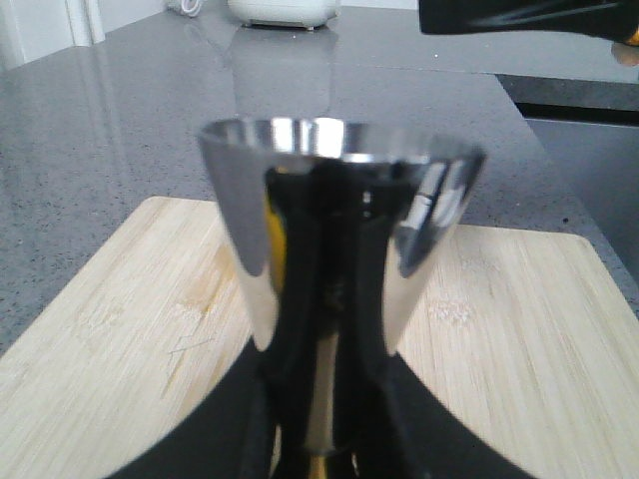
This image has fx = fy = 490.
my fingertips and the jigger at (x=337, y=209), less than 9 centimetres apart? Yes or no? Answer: Yes
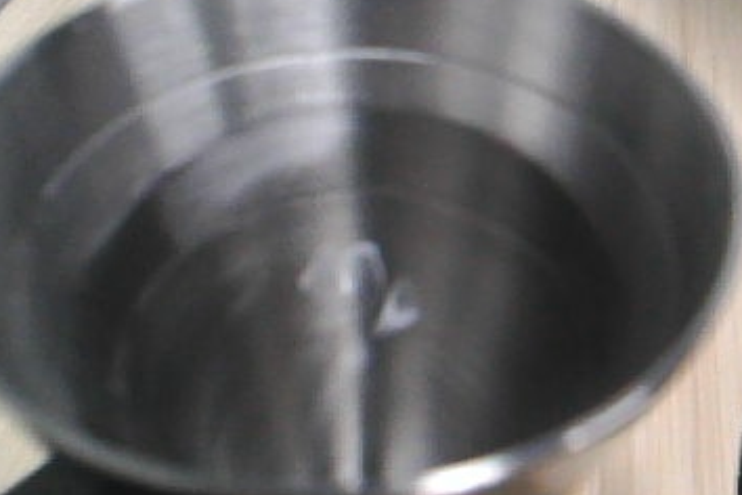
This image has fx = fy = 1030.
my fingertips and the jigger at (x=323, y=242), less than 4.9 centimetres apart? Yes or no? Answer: Yes
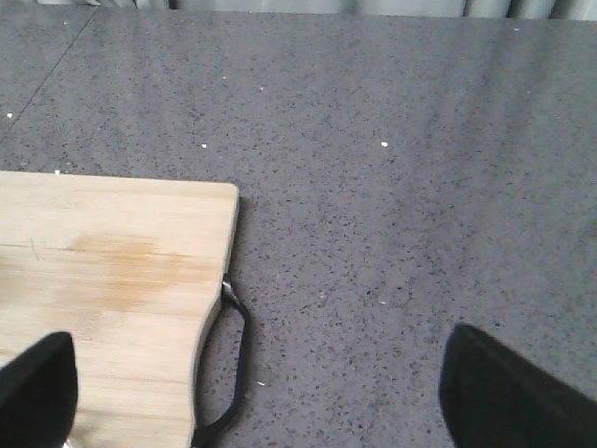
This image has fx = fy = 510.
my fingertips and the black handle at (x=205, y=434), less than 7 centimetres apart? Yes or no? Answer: No
